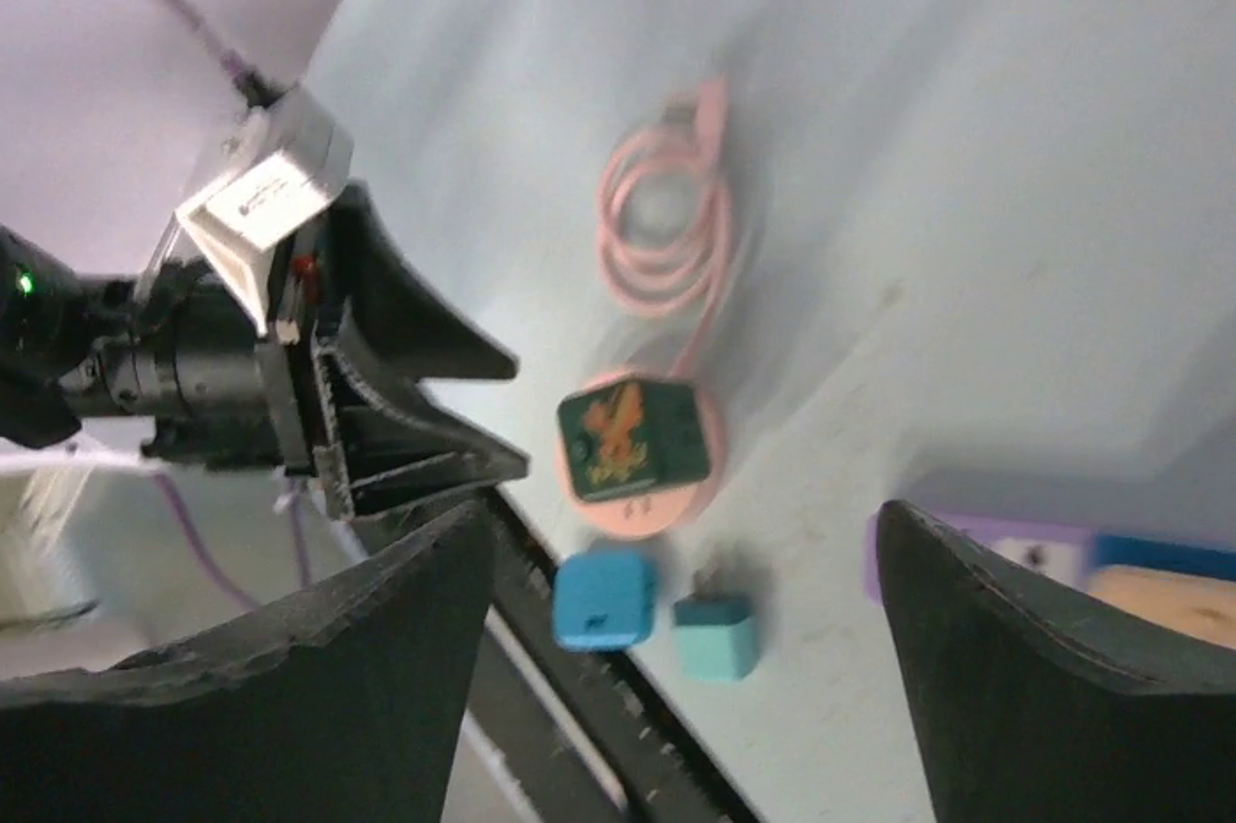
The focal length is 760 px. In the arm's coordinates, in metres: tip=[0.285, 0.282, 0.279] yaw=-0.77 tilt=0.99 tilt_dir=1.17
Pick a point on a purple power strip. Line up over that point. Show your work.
Purple power strip: pixel (1044, 547)
Spot straight below the gripper: (947, 461)
Error right in the image ≈ 0.048 m
Error up in the image ≈ -0.038 m
Image right, in the arm's axes = (cos(yaw), sin(yaw)) = (cos(-0.77), sin(-0.77)) = (0.718, -0.696)
Image up, in the arm's axes = (-sin(yaw), cos(yaw)) = (0.696, 0.718)
Move = error right · image right + error up · image up = 0.048 · (0.718, -0.696) + (-0.038) · (0.696, 0.718) = (0.008, -0.061) m
Goal = tip + move = (0.285, 0.282) + (0.008, -0.061) = (0.293, 0.221) m
Length of the move = √(0.008² + (-0.061)²) = 0.062 m
Already lined up (within 0.02 m)? 0.062 ≥ 0.02, so no
